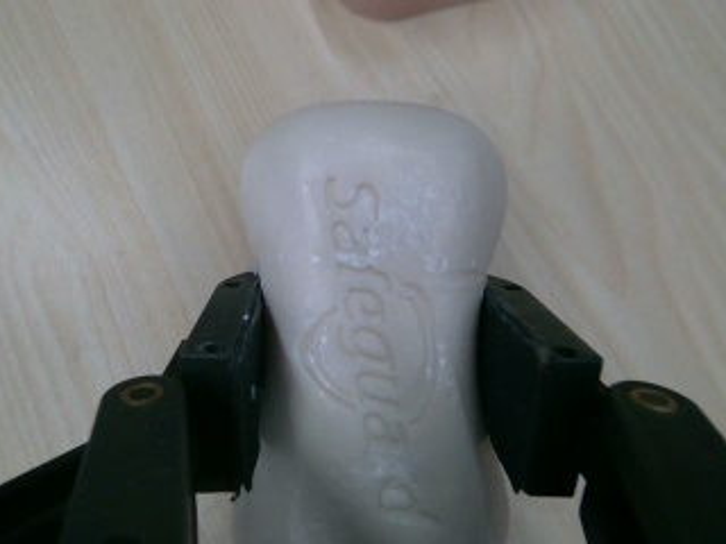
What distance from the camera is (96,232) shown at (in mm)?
152

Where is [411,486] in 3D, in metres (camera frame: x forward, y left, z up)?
(0.073, -0.007, -0.031)

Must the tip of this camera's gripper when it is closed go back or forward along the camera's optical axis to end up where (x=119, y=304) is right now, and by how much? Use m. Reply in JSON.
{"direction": "forward", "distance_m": 0.037}

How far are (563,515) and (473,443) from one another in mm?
100

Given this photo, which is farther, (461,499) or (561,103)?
(561,103)

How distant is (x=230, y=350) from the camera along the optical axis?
2.62 inches

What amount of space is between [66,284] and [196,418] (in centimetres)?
11.0

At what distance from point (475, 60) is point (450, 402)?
14.5 centimetres

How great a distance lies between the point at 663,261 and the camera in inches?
6.97

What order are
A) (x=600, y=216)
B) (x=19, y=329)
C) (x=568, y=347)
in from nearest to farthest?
1. (x=568, y=347)
2. (x=19, y=329)
3. (x=600, y=216)

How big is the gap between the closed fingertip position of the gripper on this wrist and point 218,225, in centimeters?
6.8

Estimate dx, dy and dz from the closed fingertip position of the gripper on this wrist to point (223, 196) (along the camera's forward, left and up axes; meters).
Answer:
(0.047, 0.045, 0.032)

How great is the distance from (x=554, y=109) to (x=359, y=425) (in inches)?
5.98

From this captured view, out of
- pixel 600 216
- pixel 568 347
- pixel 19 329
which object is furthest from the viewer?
pixel 600 216

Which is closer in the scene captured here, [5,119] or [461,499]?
[461,499]

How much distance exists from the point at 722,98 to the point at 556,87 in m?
0.06

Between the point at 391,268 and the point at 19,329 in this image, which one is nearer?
the point at 391,268

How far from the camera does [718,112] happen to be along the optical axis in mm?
190

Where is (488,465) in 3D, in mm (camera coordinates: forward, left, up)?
(84, -21, -32)

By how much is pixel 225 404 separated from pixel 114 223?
11.3 centimetres

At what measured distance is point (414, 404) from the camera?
74 millimetres

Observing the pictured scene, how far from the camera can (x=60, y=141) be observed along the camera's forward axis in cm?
15.5

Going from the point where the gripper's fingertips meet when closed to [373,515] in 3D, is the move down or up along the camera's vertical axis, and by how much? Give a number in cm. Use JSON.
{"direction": "down", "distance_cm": 2.9}

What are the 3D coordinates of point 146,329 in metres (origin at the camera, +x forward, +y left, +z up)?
(0.150, 0.068, -0.018)

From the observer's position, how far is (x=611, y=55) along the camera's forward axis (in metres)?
0.19

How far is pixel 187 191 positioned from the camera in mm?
159

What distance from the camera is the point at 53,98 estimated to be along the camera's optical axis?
158 mm
